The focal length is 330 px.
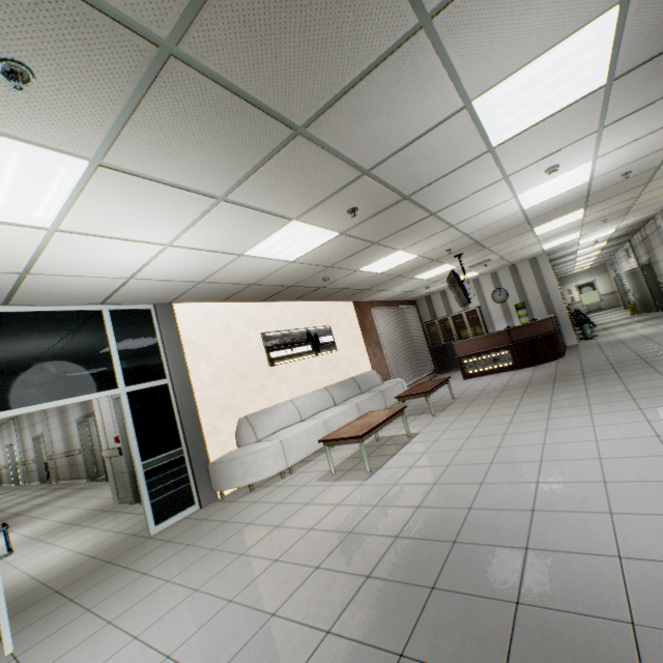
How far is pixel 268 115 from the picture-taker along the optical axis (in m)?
2.25

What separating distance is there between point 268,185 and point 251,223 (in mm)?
688

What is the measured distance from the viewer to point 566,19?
215cm

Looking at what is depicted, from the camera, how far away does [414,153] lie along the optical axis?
3195 millimetres

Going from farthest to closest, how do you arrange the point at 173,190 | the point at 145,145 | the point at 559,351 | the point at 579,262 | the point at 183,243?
the point at 579,262, the point at 559,351, the point at 183,243, the point at 173,190, the point at 145,145

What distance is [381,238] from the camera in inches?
210

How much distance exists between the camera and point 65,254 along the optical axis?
3.23 metres

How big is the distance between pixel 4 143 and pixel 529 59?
137 inches

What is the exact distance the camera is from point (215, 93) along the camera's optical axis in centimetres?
198

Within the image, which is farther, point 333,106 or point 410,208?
point 410,208

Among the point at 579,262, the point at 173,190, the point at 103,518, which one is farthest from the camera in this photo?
the point at 579,262

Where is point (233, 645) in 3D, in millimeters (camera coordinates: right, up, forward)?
(-628, -2017, 2127)

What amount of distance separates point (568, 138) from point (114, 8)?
14.3 ft

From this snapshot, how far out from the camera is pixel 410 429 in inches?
246

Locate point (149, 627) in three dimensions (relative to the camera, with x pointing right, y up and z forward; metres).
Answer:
(-1.40, -2.28, 2.56)

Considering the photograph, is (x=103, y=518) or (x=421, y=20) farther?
(x=103, y=518)

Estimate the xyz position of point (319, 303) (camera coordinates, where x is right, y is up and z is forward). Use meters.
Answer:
(-0.32, 0.77, 8.96)

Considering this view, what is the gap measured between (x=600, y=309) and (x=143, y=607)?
31125 millimetres

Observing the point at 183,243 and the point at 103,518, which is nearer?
the point at 183,243

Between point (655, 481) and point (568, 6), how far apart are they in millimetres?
3406

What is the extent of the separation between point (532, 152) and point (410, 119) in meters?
2.10

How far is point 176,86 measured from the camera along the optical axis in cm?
186

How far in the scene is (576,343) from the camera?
1129 cm
